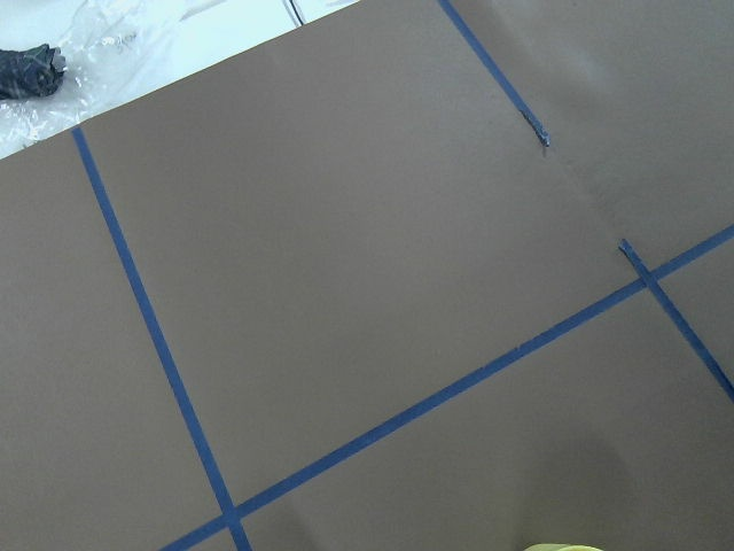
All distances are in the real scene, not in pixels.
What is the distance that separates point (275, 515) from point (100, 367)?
19.2cm

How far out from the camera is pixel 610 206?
485mm

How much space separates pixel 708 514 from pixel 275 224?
421 millimetres

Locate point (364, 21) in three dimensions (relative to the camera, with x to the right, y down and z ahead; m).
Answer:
(-0.004, -0.269, 0.557)

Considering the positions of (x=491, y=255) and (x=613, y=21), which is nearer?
(x=491, y=255)

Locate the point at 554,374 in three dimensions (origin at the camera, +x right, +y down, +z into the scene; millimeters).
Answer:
(154, 79, 439)

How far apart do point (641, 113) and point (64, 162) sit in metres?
0.558

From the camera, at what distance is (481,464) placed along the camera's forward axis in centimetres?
41.8

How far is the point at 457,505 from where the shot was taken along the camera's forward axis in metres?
0.409

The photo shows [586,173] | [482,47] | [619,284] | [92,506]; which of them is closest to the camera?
[92,506]

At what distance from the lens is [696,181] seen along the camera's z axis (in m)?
0.491

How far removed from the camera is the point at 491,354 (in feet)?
1.461

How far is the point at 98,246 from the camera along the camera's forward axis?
0.484 metres

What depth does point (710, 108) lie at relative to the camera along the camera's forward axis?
51.4 cm

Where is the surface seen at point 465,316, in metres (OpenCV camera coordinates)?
(0.083, 0.032, 0.456)

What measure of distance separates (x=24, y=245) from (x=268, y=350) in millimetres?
250

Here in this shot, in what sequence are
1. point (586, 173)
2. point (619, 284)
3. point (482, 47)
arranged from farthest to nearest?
point (482, 47)
point (586, 173)
point (619, 284)

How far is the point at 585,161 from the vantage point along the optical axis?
0.500m

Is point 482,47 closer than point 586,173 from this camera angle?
No

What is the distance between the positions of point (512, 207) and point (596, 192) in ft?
0.262

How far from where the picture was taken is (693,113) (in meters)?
0.513

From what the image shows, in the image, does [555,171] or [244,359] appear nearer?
[244,359]

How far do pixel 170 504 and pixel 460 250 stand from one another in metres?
0.315
